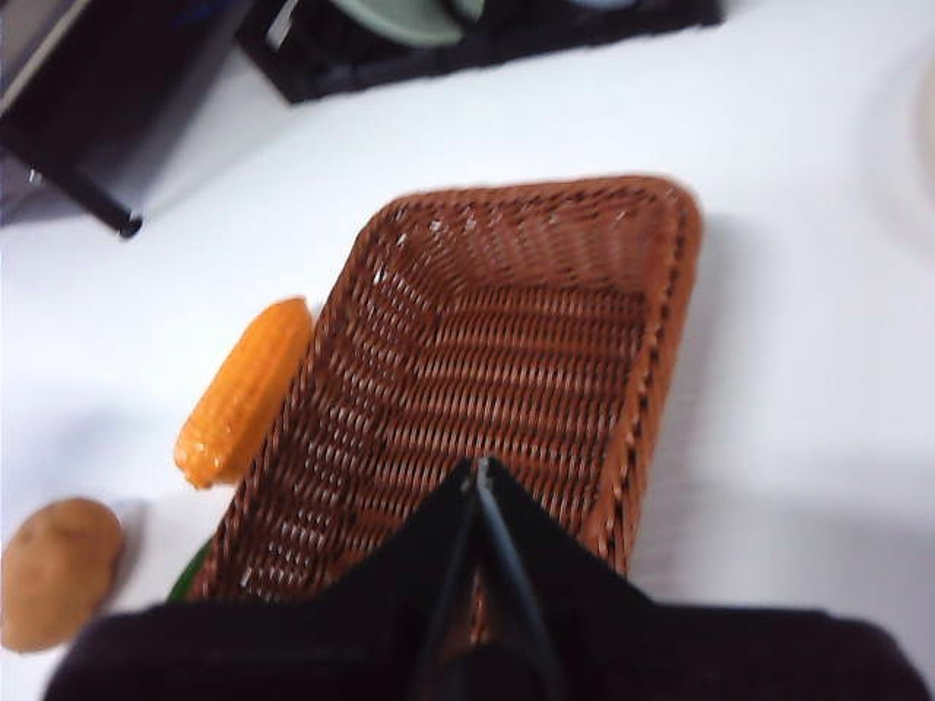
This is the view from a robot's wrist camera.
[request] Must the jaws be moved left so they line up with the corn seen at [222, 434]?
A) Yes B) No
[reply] A)
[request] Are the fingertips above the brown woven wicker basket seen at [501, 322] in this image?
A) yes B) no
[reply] B)
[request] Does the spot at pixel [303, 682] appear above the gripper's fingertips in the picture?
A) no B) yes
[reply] A)
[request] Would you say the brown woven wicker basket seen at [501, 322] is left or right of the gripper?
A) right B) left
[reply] A)
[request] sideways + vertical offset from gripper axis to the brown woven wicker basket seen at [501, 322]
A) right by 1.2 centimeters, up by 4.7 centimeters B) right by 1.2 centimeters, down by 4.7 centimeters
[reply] B)
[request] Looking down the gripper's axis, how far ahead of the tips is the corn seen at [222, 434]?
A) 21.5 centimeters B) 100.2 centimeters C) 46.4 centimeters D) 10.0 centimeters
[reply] A)
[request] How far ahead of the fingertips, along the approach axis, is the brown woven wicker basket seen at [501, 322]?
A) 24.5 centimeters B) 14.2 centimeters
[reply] A)
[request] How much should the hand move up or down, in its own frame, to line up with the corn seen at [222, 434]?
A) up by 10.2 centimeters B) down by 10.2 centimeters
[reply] B)
